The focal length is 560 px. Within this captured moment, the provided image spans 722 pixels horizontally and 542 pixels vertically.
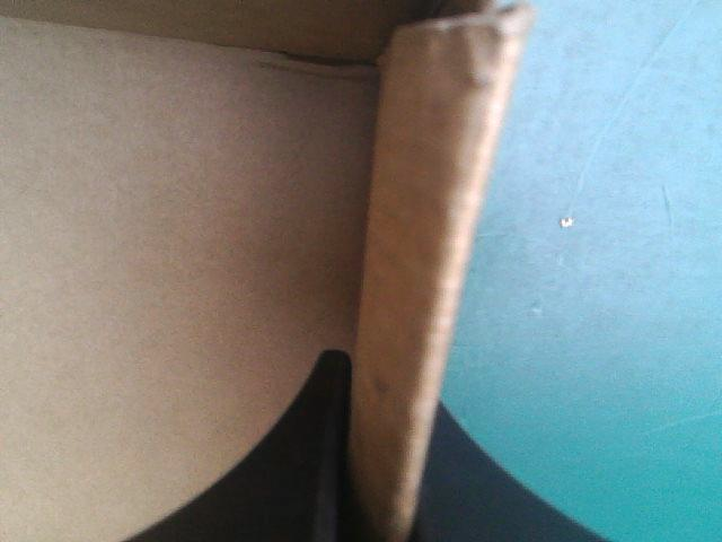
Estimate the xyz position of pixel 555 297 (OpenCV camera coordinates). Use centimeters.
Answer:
(5.9, 1.6, 16.8)

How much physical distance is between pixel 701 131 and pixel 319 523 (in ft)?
0.490

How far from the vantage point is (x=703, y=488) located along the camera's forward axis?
7.32 inches

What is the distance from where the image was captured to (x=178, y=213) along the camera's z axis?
0.159 m

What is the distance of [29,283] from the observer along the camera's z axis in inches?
6.47

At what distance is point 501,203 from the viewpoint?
16.1cm

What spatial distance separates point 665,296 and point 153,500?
0.174 meters

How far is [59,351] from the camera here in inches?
6.72

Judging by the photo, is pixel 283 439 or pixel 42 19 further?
pixel 42 19

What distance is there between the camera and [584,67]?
5.95 inches

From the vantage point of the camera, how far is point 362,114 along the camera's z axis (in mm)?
151

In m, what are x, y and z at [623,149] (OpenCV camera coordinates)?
(0.074, -0.027, 0.157)

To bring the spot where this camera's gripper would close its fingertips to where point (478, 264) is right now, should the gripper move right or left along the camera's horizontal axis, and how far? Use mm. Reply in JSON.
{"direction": "right", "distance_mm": 34}

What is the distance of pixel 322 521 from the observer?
0.063 metres

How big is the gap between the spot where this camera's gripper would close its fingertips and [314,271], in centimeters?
5.1

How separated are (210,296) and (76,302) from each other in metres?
0.039

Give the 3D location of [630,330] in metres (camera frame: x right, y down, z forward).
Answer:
(0.082, 0.026, 0.171)

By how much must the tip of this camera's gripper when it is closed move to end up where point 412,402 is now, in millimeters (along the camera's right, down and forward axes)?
(6, -10, -45)

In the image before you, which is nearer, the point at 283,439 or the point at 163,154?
the point at 283,439

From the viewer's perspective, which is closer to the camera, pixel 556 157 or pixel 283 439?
pixel 283 439

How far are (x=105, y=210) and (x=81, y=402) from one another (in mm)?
63

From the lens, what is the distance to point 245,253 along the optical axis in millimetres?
163

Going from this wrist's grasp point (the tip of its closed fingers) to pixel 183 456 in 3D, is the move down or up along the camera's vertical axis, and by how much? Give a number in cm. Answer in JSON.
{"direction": "down", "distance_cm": 3.6}

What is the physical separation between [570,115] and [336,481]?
0.119 metres
